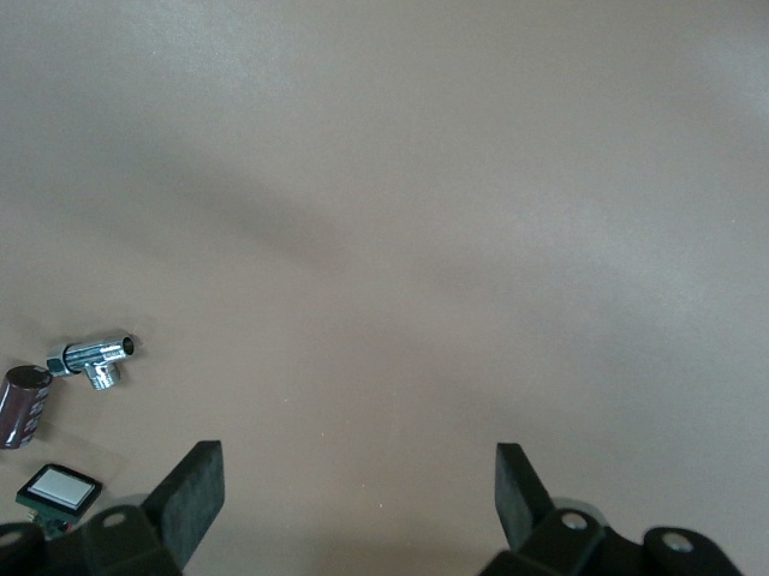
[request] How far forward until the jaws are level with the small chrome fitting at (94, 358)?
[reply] Estimated 18 cm.
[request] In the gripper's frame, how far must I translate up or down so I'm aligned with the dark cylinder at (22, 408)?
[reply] Go 4 cm down.
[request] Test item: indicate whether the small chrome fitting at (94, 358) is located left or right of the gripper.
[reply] Left, as far as I can tell.
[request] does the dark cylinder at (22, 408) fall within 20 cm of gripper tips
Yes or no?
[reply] no
